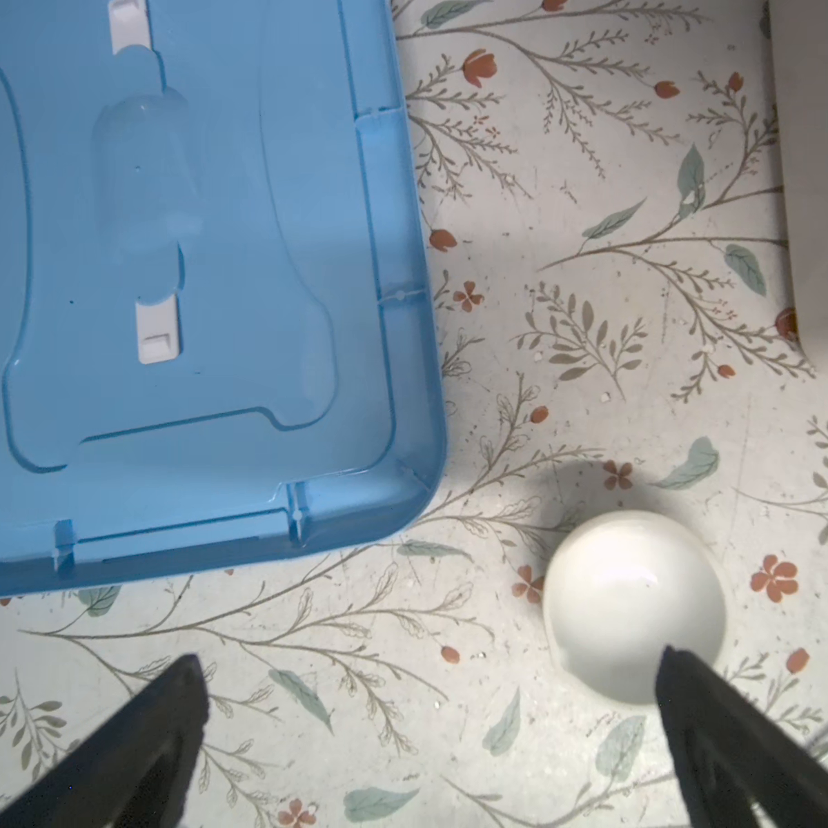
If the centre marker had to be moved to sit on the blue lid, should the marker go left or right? Left
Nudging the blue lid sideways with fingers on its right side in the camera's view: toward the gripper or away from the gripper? Away from the gripper
